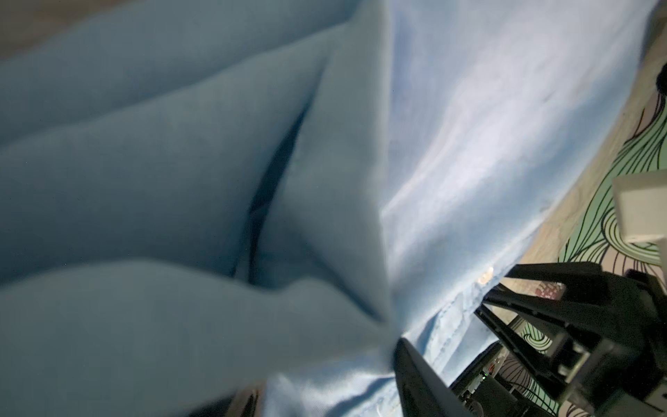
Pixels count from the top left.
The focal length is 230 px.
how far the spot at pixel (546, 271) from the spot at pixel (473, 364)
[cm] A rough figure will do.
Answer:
33 centimetres.
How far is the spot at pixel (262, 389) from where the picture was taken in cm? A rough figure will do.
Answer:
9 centimetres.
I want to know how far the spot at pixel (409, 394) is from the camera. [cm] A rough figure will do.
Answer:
8 centimetres.
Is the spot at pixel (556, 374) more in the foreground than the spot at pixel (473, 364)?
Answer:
Yes.
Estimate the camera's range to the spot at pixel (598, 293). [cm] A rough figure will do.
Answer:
16 centimetres.
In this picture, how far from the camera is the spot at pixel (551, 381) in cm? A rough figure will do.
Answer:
15 centimetres.
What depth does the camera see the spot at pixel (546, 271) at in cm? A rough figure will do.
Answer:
17 centimetres.
